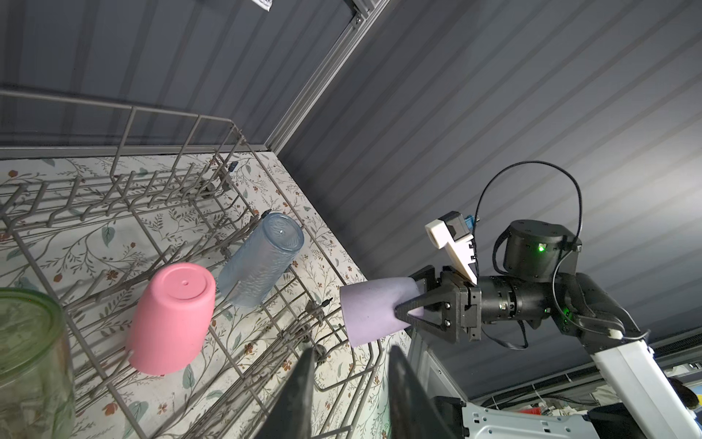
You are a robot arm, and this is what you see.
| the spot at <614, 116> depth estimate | 0.498 metres |
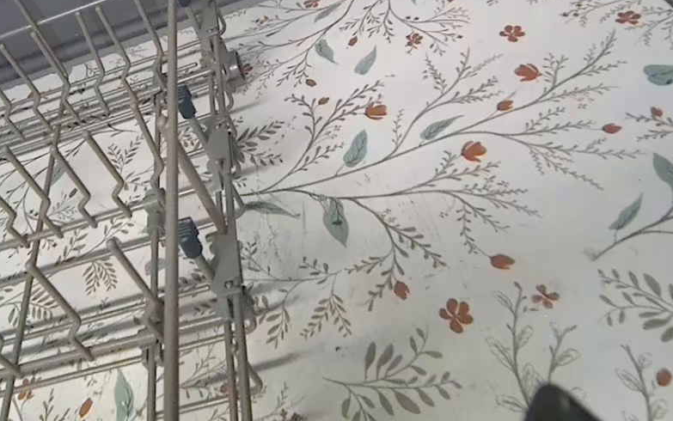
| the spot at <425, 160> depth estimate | 0.400 metres |
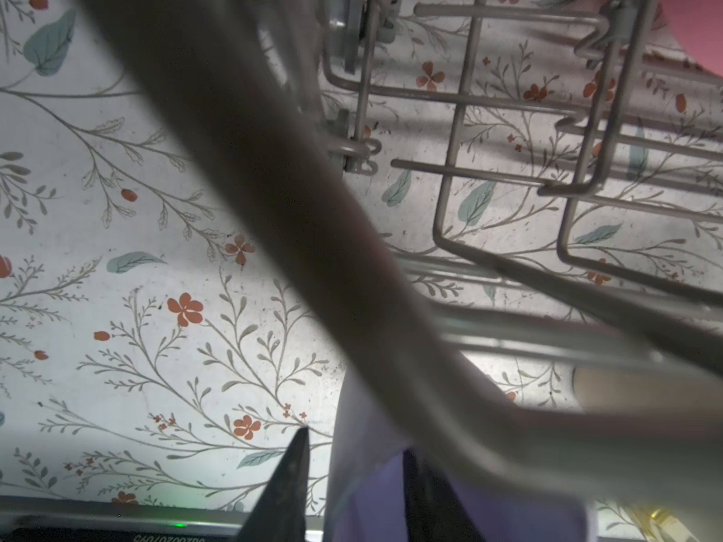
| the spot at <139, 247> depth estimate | 0.165 metres |
